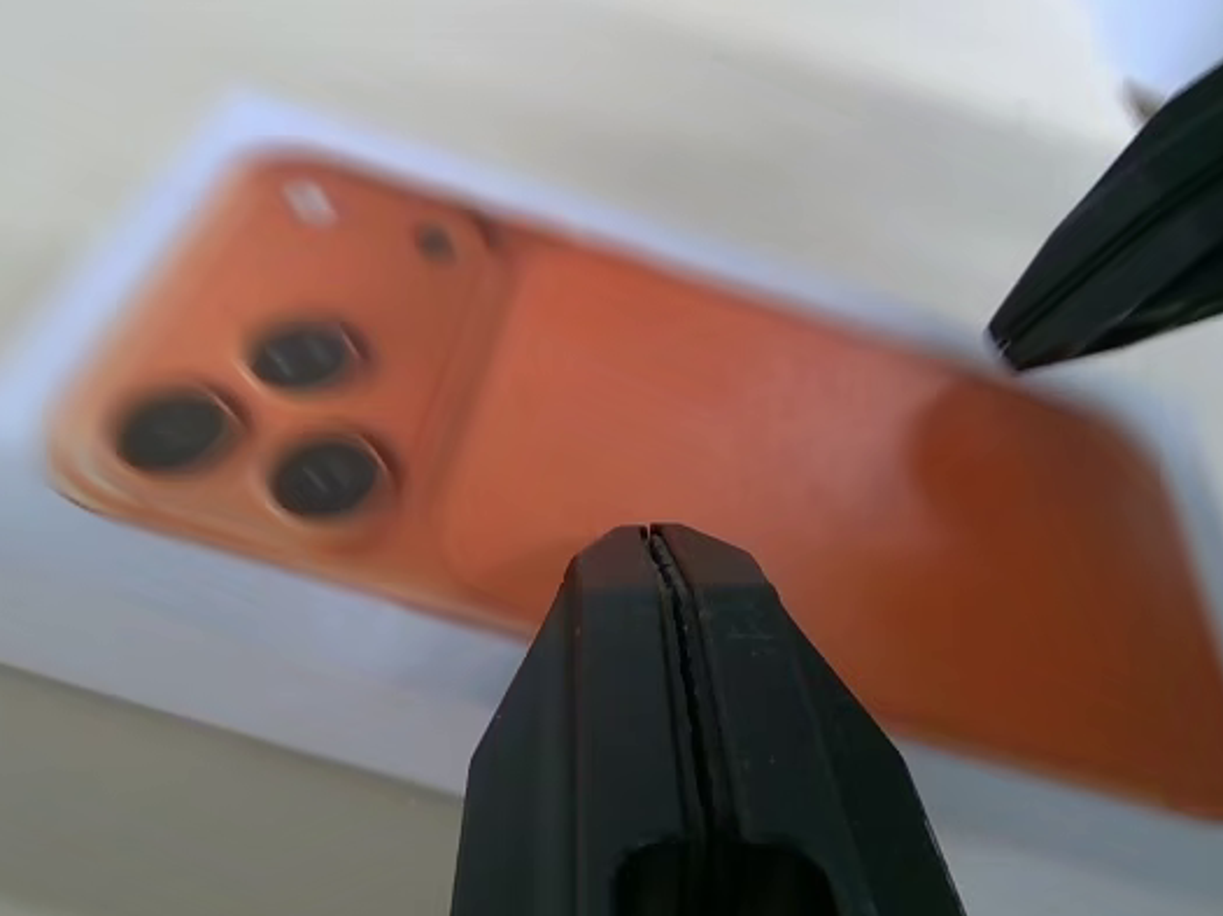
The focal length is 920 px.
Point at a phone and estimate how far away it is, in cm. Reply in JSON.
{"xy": [380, 388], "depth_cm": 11.1}
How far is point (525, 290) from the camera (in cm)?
12.5
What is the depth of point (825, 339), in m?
0.13
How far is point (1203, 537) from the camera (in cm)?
13.4
